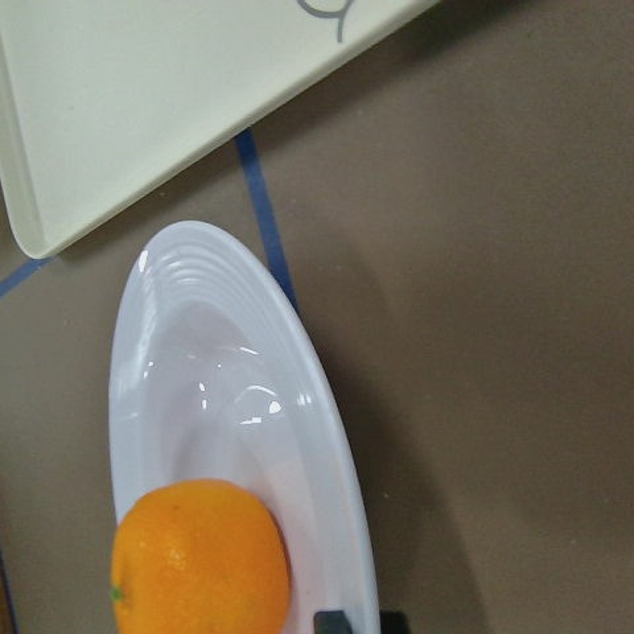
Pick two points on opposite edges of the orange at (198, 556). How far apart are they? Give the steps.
True size ≈ 6.0 cm
Opposite edges: (112, 556), (285, 556)
Size in the image = 285 - 112 = 173 px
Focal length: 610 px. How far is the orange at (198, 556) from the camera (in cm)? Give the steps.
Distance from the camera = focal length · true size / size in the image = 610 · 6.0 / 173 = 21.2 cm
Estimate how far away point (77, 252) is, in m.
0.362
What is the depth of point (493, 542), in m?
0.196
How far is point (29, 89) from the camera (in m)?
0.375
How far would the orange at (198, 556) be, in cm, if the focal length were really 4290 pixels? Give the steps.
Distance from the camera = focal length · true size / size in the image = 4290 · 6.0 / 173 = 148.8 cm
